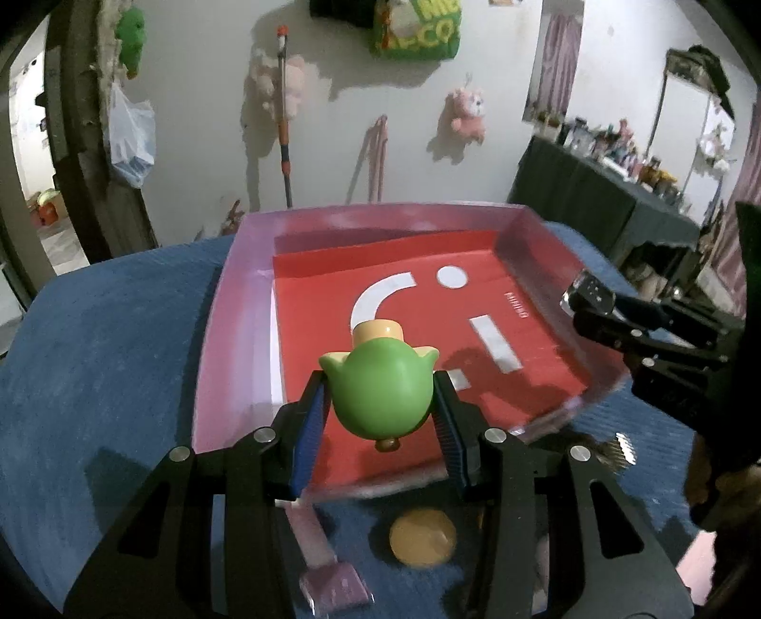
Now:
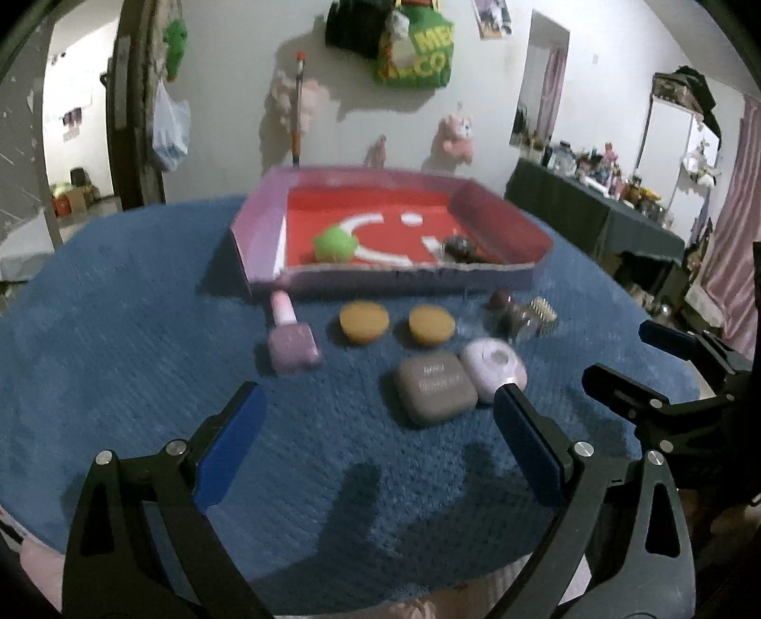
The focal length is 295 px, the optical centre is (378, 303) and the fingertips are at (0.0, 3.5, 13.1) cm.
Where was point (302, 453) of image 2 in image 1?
out of view
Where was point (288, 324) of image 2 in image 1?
[325, 567]
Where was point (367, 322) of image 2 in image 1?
[426, 544]
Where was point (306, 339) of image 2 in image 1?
[354, 590]
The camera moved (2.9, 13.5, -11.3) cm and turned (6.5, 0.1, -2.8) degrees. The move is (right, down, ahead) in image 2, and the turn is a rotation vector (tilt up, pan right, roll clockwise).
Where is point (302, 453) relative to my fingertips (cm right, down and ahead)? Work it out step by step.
In image 1: out of view, so can't triangulate
Depth ≈ 14.8 cm
Right of the camera ≈ -4.3 cm
Down from the camera ≈ 8.5 cm
Offset = (right, down, depth) - fingertips = (-4.3, 8.5, 14.8) - (0.0, 3.5, 13.1) = (-4.3, 5.0, 1.7) cm
Is that point where the fingertips would close? no
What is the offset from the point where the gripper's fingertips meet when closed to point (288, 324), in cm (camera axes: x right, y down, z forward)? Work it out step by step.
In image 1: (325, 567)
Lens distortion: too large to triangulate
Depth ≈ 20.2 cm
Right of the camera ≈ -6.4 cm
Down from the camera ≈ 1.5 cm
Offset = (right, down, depth) - fingertips = (-6.4, 1.5, 20.2) - (0.0, 3.5, 13.1) = (-6.4, -2.0, 7.1) cm
Is that point where the fingertips would close? no
